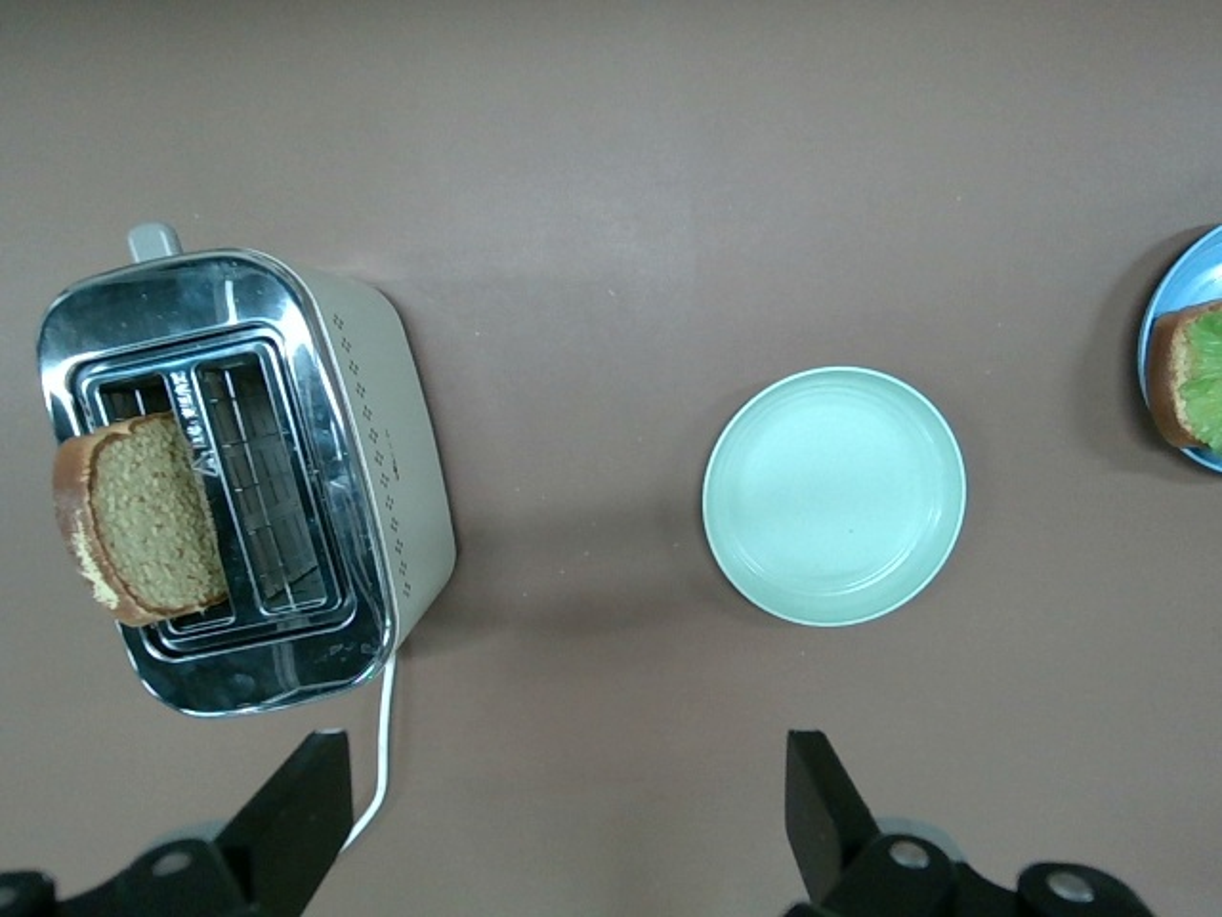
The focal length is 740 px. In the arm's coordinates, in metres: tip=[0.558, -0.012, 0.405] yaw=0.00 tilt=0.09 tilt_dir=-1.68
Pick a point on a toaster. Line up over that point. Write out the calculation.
Toaster: at (281, 367)
Spot straight below the gripper: (608, 455)
Error right in the picture ≈ -0.164 m
Error up in the picture ≈ 0.077 m
Picture right, in the arm's axes = (cos(yaw), sin(yaw)) = (cos(0.00), sin(0.00)) = (1.000, 0.000)
Picture up, in the arm's axes = (-sin(yaw), cos(yaw)) = (0.000, 1.000)
Move = error right * picture right + error up * picture up = -0.164 * (1.000, 0.000) + 0.077 * (0.000, 1.000) = (-0.164, 0.077) m
New position = tip + move = (0.558, -0.012) + (-0.164, 0.077) = (0.394, 0.065) m
Distance to move = sqrt((-0.164)^2 + 0.077^2) = 0.181 m
Lined up to begin with (within 0.02 m)? 0.181 >= 0.02, so no
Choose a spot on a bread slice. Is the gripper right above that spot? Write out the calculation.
Bread slice: at (134, 516)
Spot straight below the gripper: (608, 455)
Error right in the picture ≈ -0.235 m
Error up in the picture ≈ 0.005 m (measured in the arm's xy plane; from this camera angle, the point appears below the landing spot)
Picture right, in the arm's axes = (cos(yaw), sin(yaw)) = (cos(0.00), sin(0.00)) = (1.000, 0.000)
Picture up, in the arm's axes = (-sin(yaw), cos(yaw)) = (0.000, 1.000)
Move = error right * picture right + error up * picture up = -0.235 * (1.000, 0.000) + 0.005 * (0.000, 1.000) = (-0.235, 0.005) m
New position = tip + move = (0.558, -0.012) + (-0.235, 0.005) = (0.323, -0.007) m
Distance to move = sqrt((-0.235)^2 + 0.005^2) = 0.235 m
Lined up (within 0.02 m)? 0.235 >= 0.02, so no
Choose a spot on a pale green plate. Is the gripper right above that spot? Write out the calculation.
Pale green plate: at (833, 478)
Spot straight below the gripper: (608, 455)
Error right in the picture ≈ 0.172 m
Error up in the picture ≈ -0.020 m
Picture right, in the arm's axes = (cos(yaw), sin(yaw)) = (cos(0.00), sin(0.00)) = (1.000, 0.000)
Picture up, in the arm's axes = (-sin(yaw), cos(yaw)) = (0.000, 1.000)
Move = error right * picture right + error up * picture up = 0.172 * (1.000, 0.000) + (-0.020) * (0.000, 1.000) = (0.172, -0.020) m
New position = tip + move = (0.558, -0.012) + (0.172, -0.020) = (0.730, -0.032) m
Distance to move = sqrt(0.172^2 + (-0.020)^2) = 0.173 m
Lined up (within 0.02 m)? 0.173 >= 0.02, so no
